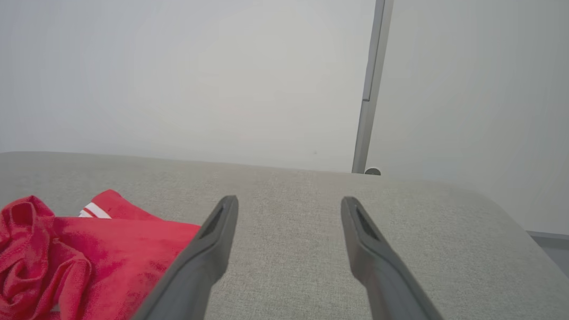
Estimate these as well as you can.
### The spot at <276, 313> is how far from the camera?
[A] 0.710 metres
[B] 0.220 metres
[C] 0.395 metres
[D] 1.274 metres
[B]

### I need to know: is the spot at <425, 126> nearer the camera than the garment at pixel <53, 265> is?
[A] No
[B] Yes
[A]

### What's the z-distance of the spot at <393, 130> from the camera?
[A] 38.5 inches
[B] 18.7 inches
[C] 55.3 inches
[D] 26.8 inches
[D]

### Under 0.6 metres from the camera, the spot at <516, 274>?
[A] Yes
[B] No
[A]

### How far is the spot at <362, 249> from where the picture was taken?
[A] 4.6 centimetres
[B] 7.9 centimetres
[B]

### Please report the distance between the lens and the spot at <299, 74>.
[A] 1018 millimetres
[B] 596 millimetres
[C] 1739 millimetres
[B]

